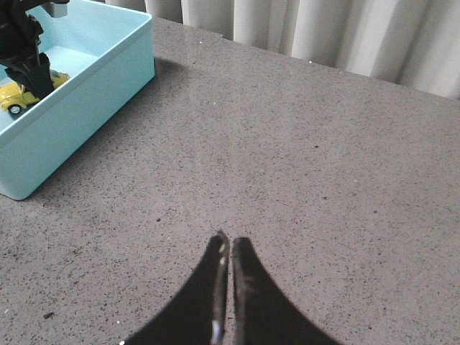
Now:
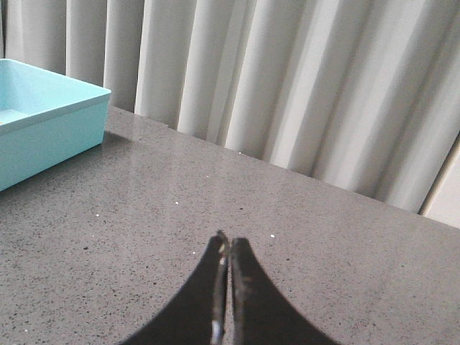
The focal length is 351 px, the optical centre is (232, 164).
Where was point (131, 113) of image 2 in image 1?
[180, 24]
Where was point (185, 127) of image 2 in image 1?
[242, 34]
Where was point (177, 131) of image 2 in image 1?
[234, 42]
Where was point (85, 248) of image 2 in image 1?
[158, 219]
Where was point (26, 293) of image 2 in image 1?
[112, 280]
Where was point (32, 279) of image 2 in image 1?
[114, 263]
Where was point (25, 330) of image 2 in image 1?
[117, 321]
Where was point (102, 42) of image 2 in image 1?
out of view
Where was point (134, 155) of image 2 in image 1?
[191, 87]
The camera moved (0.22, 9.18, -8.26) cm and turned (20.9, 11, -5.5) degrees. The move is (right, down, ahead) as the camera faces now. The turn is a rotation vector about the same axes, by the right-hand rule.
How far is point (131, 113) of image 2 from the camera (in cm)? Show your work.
Same point in image 1: (180, 24)
Lens distortion: small
Corrected for the turn = (180, 24) rotated by (-20.9, -11, 5.5) degrees = (122, 149)
Parallax in y = 149 − 113 = 36 px
Pixels from centre = 149 − 164 = -15 px
Depth = (focal length × move down − pixels from centre × move ahead) / parallax = (351 × 9.18 − (-15) × (-8.26)) / 36 = (3222.18 − 123.9) / 36 = 3098.28 / 36 = 86.1 cm
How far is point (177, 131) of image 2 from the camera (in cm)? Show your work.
Same point in image 1: (234, 42)
Lens distortion: small
Corrected for the turn = (234, 42) rotated by (-20.9, -11, 5.5) degrees = (172, 172)
Parallax in y = 172 − 131 = 41 px
Pixels from centre = 172 − 164 = 8 px
Depth = (focal length × move down − pixels from centre × move ahead) / parallax = (351 × 9.18 − 8 × (-8.26)) / 41 = (3222.18 − (-66.08)) / 41 = 3288.26 / 41 = 80.2 cm
